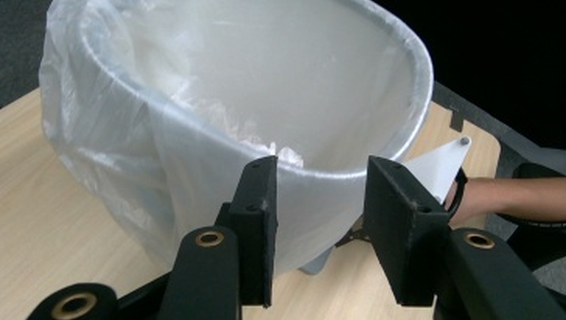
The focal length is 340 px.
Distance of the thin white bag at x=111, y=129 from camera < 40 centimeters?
Yes.
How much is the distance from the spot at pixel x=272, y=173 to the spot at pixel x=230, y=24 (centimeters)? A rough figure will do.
23 centimeters.
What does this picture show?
It shows a round bin with a thin whitish liner on a light wooden surface, seen past two black gripper jaws, with a person's arm at the right.
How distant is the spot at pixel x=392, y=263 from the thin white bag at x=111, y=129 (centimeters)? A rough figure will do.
15 centimeters.
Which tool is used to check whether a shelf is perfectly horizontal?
A spirit level
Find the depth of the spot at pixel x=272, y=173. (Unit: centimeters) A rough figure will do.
10 centimeters.
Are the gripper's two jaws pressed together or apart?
The two jaws are apart, with a gap between them.
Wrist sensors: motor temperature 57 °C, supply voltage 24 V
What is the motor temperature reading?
The motor temperature reads 57 °C.
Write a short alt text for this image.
A black robotic gripper in front of a bin lined with a translucent white bag on a light wood surface.
